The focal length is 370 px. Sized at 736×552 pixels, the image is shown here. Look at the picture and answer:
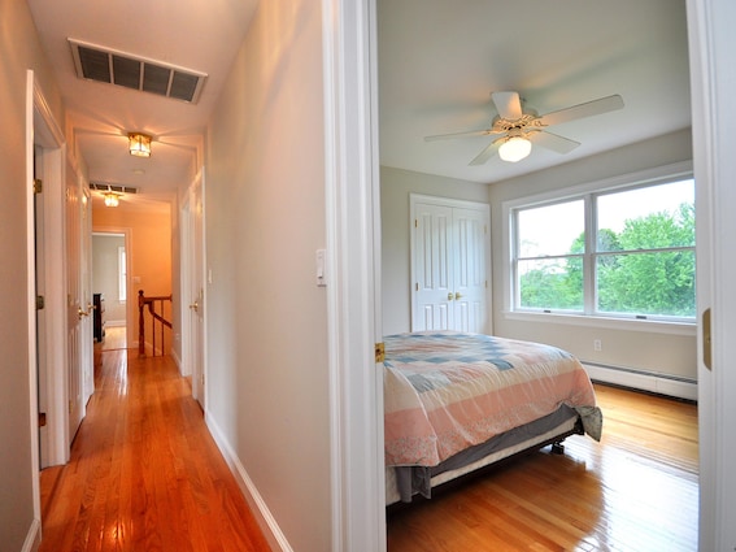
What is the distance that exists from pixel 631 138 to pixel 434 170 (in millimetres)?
1953

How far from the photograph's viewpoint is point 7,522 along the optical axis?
4.21 feet

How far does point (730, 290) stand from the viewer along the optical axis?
0.44 meters

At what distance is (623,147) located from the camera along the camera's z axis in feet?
12.5

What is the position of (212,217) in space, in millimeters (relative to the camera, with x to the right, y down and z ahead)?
(-1157, -432, 2757)

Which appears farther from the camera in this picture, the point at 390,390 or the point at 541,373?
the point at 541,373

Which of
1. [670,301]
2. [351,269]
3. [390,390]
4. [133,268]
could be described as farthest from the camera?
[133,268]

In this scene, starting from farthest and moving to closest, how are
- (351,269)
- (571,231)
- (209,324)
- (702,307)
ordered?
(571,231), (209,324), (351,269), (702,307)

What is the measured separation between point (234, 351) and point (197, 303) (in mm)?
1452

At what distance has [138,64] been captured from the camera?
212cm

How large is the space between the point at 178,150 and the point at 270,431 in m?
2.93

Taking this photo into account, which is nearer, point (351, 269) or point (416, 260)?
point (351, 269)

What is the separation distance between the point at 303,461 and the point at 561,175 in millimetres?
4304

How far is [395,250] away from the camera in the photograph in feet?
14.4

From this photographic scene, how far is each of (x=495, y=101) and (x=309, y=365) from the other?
214 centimetres

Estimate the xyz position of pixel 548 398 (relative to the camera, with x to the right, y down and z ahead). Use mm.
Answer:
(1062, 720, 2221)

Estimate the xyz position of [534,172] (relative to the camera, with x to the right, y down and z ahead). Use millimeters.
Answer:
(2040, -1278, 4633)

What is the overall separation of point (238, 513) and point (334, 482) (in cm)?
106

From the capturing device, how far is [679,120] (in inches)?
126

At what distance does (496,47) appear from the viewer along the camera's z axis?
2.13 meters

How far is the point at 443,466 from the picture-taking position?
1.81 meters

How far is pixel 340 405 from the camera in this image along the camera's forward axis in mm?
1073
